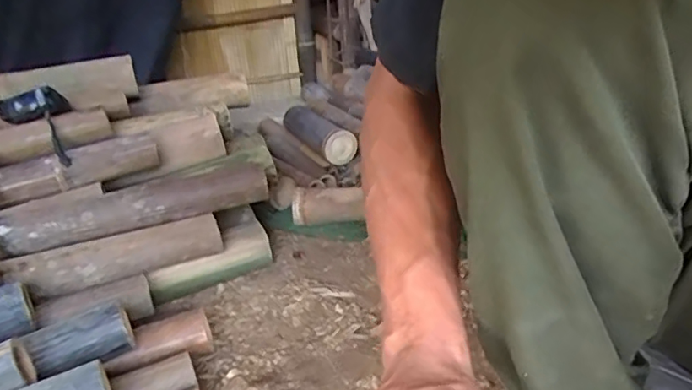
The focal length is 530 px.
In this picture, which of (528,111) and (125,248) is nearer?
(528,111)

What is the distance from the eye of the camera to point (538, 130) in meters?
0.23

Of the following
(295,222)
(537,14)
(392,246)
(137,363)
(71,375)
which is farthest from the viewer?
(295,222)

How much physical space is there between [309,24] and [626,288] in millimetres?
2083

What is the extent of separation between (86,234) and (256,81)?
61.35 inches

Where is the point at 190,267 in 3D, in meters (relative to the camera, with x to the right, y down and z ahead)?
(-0.224, 0.104, 0.771)

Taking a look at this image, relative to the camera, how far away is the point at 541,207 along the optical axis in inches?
9.51

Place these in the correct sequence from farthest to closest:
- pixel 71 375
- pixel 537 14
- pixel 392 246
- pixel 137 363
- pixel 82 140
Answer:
pixel 82 140
pixel 137 363
pixel 71 375
pixel 392 246
pixel 537 14

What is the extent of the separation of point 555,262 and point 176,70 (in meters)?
1.77

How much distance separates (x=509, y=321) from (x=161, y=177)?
0.70 meters

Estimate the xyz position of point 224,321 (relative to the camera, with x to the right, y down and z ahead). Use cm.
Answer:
(-17.1, 17.7, 74.9)

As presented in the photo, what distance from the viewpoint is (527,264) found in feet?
0.87

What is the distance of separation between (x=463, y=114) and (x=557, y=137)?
4.1 centimetres

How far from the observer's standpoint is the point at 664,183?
0.25 metres

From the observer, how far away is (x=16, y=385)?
48.9 centimetres

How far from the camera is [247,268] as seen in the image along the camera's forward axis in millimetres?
842

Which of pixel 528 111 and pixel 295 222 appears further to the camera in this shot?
pixel 295 222

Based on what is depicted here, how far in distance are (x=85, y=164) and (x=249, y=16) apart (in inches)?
61.68

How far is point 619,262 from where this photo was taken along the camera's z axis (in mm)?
265

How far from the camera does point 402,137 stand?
1.295 ft

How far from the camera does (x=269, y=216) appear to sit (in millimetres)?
1019

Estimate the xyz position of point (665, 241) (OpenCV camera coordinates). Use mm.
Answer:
(153, 22, 257)

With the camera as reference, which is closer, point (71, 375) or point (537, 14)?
point (537, 14)
